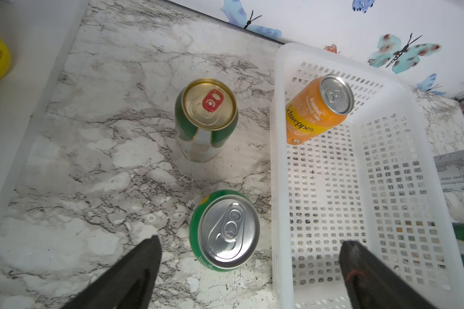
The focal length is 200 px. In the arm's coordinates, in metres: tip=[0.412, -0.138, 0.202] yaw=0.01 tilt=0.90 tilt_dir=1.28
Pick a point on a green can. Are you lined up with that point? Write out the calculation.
Green can: pixel (224, 228)
Spot straight below the gripper: (219, 238)
Gap right in the image ≈ 0.004 m
Gap up in the image ≈ 0.007 m
Image right, in the arm's axes = (cos(yaw), sin(yaw)) = (cos(0.01), sin(0.01)) = (1.000, 0.010)
Image up, in the arm's axes = (-sin(yaw), cos(yaw)) = (-0.010, 1.000)
Move = gap right * image right + gap up * image up = 0.004 * (1.000, 0.010) + 0.007 * (-0.010, 1.000) = (0.004, 0.007) m
New position = tip + move = (0.412, -0.138) + (0.004, 0.007) = (0.416, -0.131) m
Distance to move = sqrt(0.004^2 + 0.007^2) = 0.008 m
Lined up (within 0.02 m)? 0.008 < 0.02, so yes
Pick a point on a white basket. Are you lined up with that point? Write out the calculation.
White basket: pixel (355, 183)
Spot straight below the gripper: (219, 238)
Gap right in the image ≈ 0.276 m
Gap up in the image ≈ 0.074 m
Image right, in the arm's axes = (cos(yaw), sin(yaw)) = (cos(0.01), sin(0.01)) = (1.000, 0.010)
Image up, in the arm's axes = (-sin(yaw), cos(yaw)) = (-0.010, 1.000)
Move = gap right * image right + gap up * image up = 0.276 * (1.000, 0.010) + 0.074 * (-0.010, 1.000) = (0.275, 0.077) m
New position = tip + move = (0.412, -0.138) + (0.275, 0.077) = (0.687, -0.061) m
Distance to move = sqrt(0.275^2 + 0.077^2) = 0.286 m
Lined up (within 0.02 m)? 0.286 >= 0.02, so no
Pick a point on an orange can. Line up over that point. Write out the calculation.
Orange can: pixel (321, 105)
Spot straight below the gripper: (219, 238)
Gap right in the image ≈ 0.114 m
Gap up in the image ≈ 0.133 m
Image right, in the arm's axes = (cos(yaw), sin(yaw)) = (cos(0.01), sin(0.01)) = (1.000, 0.010)
Image up, in the arm's axes = (-sin(yaw), cos(yaw)) = (-0.010, 1.000)
Move = gap right * image right + gap up * image up = 0.114 * (1.000, 0.010) + 0.133 * (-0.010, 1.000) = (0.113, 0.134) m
New position = tip + move = (0.412, -0.138) + (0.113, 0.134) = (0.525, -0.004) m
Distance to move = sqrt(0.113^2 + 0.134^2) = 0.175 m
Already lined up (within 0.02 m)? 0.175 >= 0.02, so no
